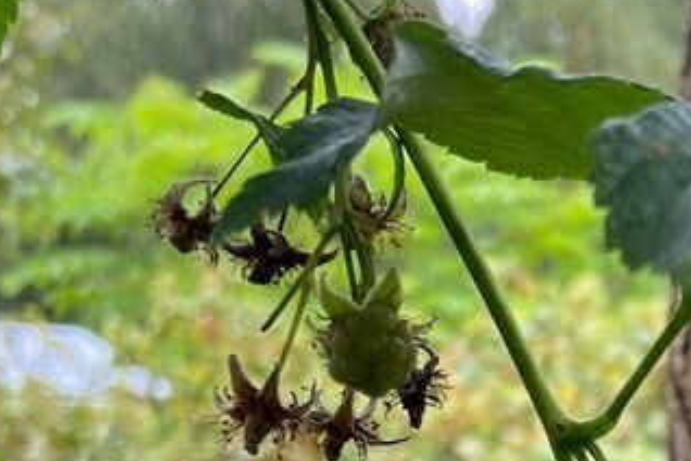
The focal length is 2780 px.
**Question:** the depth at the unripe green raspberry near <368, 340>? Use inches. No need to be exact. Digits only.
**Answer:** 12

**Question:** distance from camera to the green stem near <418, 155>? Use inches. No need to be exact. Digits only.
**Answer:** 11

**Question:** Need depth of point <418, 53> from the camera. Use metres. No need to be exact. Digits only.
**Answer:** 0.27

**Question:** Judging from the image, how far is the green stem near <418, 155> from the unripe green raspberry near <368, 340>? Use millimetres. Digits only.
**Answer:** 34

